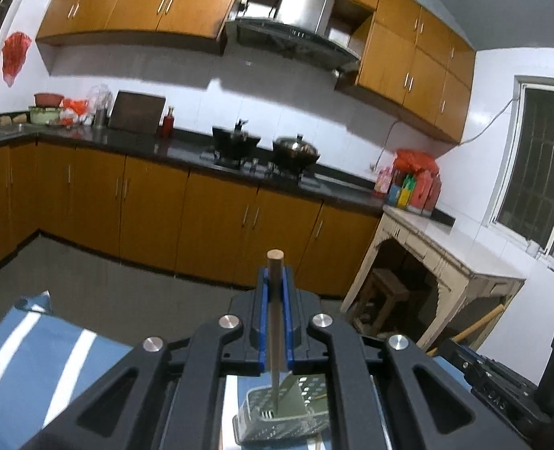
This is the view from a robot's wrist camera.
What depth does the camera see the point at (122, 155) at?

1.11 meters

Roughly how far is the point at (122, 155) from the point at (221, 118) in the actual scene?

0.80 meters

Could you tell me how far apart the point at (386, 309) and the point at (361, 175) really are?

1.17 meters

